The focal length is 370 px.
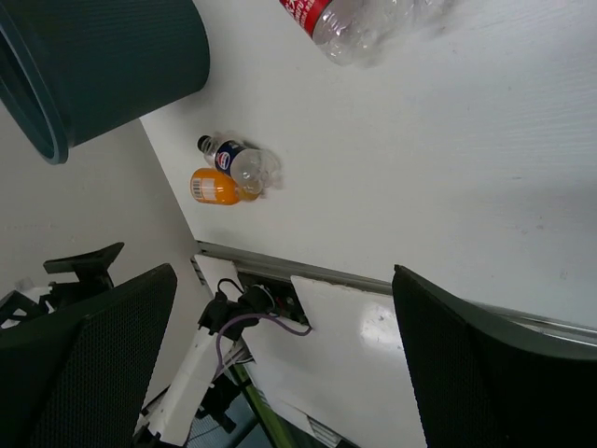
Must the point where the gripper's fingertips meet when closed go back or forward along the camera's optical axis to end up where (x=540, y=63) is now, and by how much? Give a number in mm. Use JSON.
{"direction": "forward", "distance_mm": 130}

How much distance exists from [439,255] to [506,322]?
0.368 meters

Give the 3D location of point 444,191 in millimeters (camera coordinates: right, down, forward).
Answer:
(156, -40, 390)

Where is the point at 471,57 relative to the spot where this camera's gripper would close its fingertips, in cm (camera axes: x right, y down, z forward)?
(15.4, -16.4, 16.0)

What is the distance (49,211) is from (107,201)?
120mm

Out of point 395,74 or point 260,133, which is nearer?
point 395,74

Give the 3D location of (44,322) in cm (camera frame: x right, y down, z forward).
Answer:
(-6.1, 2.2, 8.6)

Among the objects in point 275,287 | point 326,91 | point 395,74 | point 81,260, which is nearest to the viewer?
point 395,74

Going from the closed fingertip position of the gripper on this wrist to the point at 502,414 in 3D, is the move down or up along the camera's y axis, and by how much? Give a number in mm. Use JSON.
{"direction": "down", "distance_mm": 19}

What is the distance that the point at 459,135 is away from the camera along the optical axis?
350 millimetres

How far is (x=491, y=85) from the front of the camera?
1.014ft

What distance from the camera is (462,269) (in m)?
0.422

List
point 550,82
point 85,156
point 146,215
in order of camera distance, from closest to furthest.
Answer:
point 550,82
point 85,156
point 146,215

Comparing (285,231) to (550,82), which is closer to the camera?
(550,82)

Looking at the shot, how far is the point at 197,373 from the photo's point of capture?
64.9cm

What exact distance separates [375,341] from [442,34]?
45.6 cm

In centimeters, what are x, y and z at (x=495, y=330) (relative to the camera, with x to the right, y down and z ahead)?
(4.4, 2.3, 8.1)

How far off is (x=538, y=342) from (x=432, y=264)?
39.4 centimetres

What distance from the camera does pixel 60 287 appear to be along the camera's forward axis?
0.583 m

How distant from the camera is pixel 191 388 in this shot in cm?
64.1

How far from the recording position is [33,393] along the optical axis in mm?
70

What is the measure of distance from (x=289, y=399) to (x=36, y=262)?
72.5 cm

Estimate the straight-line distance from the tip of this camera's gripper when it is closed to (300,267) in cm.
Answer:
51.8

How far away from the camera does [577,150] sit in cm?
29.1

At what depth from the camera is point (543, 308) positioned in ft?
1.229

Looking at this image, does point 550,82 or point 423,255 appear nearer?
point 550,82

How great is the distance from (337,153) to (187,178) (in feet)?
1.438
